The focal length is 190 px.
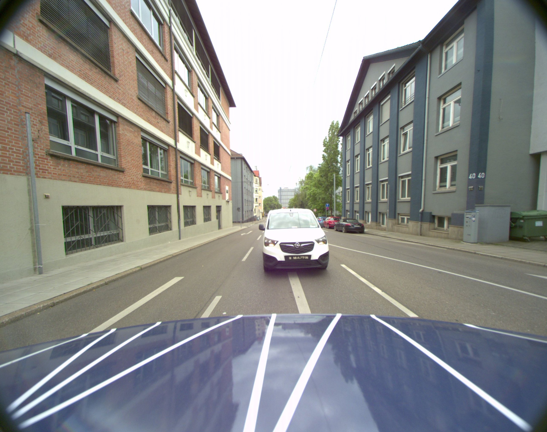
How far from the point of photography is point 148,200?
32.2 feet

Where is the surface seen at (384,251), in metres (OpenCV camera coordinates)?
(5.03, 1.53, 8.79)

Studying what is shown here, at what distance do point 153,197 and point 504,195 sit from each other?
60.2 feet

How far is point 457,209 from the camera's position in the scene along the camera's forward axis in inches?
433

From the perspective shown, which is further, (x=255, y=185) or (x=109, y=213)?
(x=255, y=185)

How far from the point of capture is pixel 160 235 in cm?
1099

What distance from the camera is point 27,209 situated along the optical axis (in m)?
5.03

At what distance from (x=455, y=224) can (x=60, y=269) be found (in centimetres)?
1762

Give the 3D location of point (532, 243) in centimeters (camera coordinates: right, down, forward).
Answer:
(1238, 119, 921)

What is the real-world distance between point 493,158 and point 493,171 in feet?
2.14

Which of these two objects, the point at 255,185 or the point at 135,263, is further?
the point at 255,185

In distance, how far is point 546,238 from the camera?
29.0ft

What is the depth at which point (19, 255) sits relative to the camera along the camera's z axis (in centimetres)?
487

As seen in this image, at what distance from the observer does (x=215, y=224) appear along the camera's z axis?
20.9 metres

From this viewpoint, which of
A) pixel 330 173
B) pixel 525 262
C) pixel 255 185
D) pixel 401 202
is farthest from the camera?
pixel 255 185

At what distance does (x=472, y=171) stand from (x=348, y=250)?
26.2ft

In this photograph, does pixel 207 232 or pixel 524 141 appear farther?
pixel 207 232

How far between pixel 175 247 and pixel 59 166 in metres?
5.95

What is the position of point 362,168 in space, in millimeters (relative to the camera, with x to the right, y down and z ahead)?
(10332, -5854, 22678)

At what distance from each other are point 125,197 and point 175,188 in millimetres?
4446

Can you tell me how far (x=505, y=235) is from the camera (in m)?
9.34

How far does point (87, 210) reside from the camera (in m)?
6.77

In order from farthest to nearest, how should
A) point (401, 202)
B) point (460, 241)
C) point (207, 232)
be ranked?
point (207, 232) > point (401, 202) > point (460, 241)
